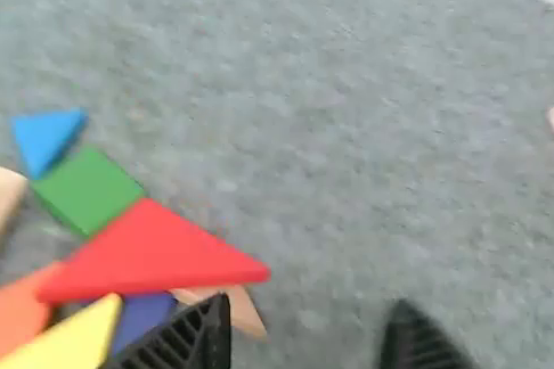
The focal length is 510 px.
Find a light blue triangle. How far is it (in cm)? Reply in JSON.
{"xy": [43, 136], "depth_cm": 22.8}
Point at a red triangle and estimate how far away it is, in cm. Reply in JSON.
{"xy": [151, 251], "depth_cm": 20.9}
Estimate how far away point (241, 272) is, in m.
0.21
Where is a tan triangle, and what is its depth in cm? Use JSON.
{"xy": [244, 313], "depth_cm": 22.1}
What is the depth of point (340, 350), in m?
0.23
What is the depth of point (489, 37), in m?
0.37
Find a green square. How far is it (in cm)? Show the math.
Location: (87, 190)
Edge pixels: (54, 215), (119, 165)
Apparent size = √((119 - 54)² + (215 - 165)²) = 82 px
Actual size ≈ 3.5 cm
Distance = focal length · actual size / apparent size = 510 · 3.5 / 82 = 21.8 cm
